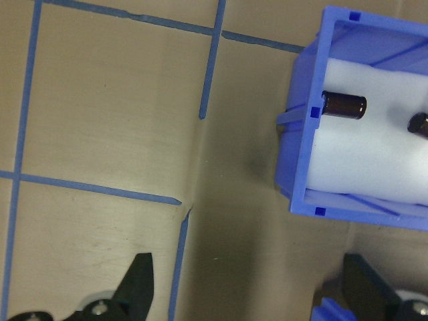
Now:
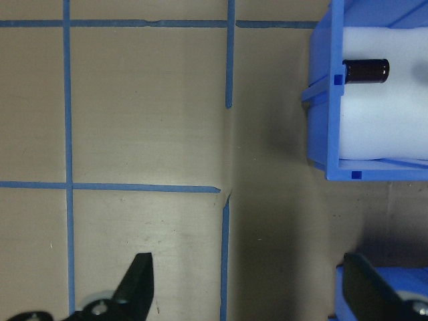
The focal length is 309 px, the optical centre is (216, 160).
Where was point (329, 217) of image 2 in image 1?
[287, 244]
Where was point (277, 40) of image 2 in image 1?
[261, 58]
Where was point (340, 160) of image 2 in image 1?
[306, 191]
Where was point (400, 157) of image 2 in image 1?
[364, 194]
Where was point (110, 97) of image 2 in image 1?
[77, 87]
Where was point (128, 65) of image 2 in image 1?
[102, 56]
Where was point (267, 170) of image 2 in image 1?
[233, 188]
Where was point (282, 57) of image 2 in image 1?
[264, 76]
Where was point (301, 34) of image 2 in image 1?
[286, 56]
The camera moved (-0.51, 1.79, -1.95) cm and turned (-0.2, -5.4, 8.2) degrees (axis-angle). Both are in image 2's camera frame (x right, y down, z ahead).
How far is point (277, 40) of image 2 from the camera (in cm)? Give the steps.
In image 1: (261, 58)
Lens distortion: small
Corrected for the turn = (261, 58) rotated by (0.2, 5.4, -8.2) degrees = (276, 48)
Shift in y = 48 - 40 = 8 px, too small to triangulate
Depth by eye ≈ 43.3 cm
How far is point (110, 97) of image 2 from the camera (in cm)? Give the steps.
In image 1: (77, 87)
Lens distortion: small
Corrected for the turn = (77, 87) rotated by (0.2, 5.4, -8.2) degrees = (102, 106)
Shift in y = 106 - 97 = 9 px, too small to triangulate
Depth by eye ≈ 45.1 cm
